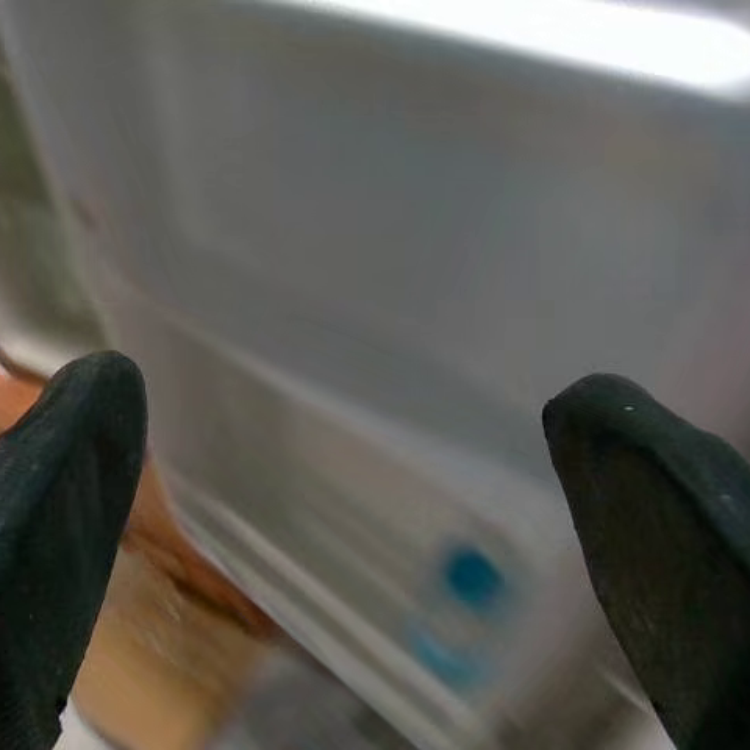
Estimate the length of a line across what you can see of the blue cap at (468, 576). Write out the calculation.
Actual size: about 3.8 cm
Opposite edges: (448, 556), (493, 601)
Size in the image = sqrt((493 - 448)^2 + (601 - 556)^2) = 64 px
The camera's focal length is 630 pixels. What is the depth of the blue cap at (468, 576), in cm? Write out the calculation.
Depth = focal length * actual size / size in the image = 630 * 3.8 / 64 = 37.4 cm
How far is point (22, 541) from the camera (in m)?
0.063
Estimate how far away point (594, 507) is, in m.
0.090
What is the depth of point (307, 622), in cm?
53.1
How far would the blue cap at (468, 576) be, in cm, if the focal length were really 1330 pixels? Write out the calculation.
Depth = focal length * actual size / size in the image = 1330 * 3.8 / 64 = 79.0 cm
